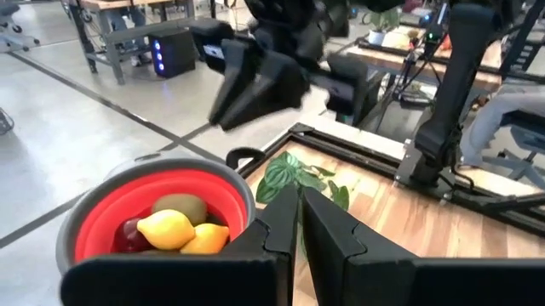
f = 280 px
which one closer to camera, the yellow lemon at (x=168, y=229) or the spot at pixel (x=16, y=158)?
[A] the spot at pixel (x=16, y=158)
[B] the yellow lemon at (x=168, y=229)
[B]
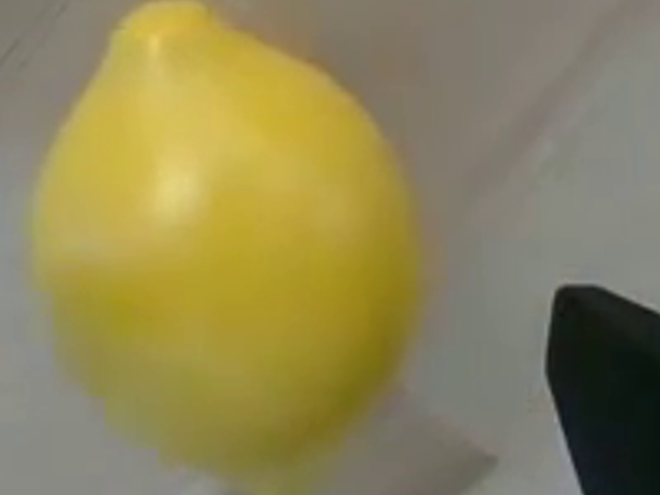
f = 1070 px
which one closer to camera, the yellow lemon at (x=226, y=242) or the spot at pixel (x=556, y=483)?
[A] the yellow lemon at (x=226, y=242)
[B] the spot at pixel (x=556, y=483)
[A]
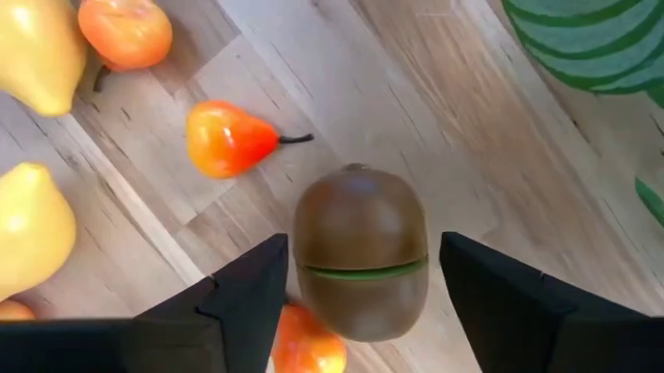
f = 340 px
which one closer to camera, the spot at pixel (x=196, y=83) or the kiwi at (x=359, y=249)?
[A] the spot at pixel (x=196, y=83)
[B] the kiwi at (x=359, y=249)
[B]
